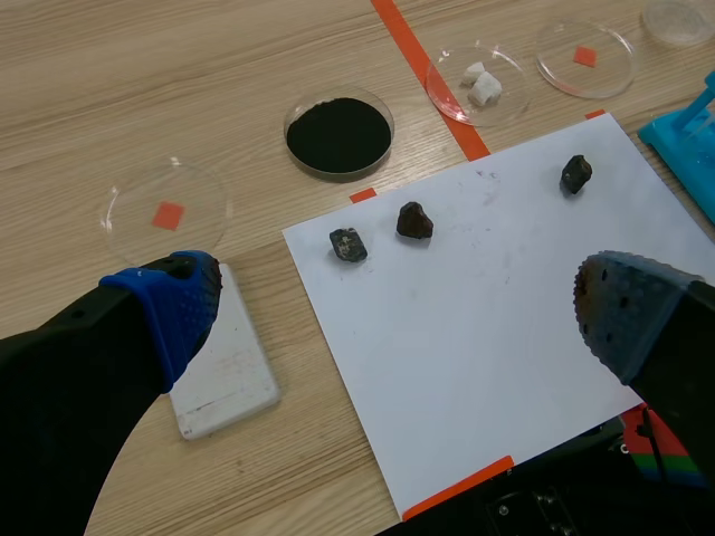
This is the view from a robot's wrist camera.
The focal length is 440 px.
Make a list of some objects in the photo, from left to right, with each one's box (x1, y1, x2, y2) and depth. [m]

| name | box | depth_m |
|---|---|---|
| petri dish | [101, 157, 231, 266] | 0.331 |
| white rectangular block | [170, 264, 280, 440] | 0.272 |
| white paper sheet | [284, 115, 715, 515] | 0.309 |
| black powder | [286, 98, 391, 173] | 0.357 |
| dark rock | [330, 228, 368, 262] | 0.302 |
| dark rock | [397, 202, 433, 239] | 0.314 |
| petri dish | [425, 42, 531, 127] | 0.383 |
| white chunk | [461, 61, 485, 86] | 0.375 |
| white chunk | [468, 71, 502, 106] | 0.368 |
| petri dish | [536, 19, 637, 98] | 0.401 |
| dark rock | [561, 155, 592, 194] | 0.331 |
| blue plastic stand | [639, 71, 715, 223] | 0.343 |

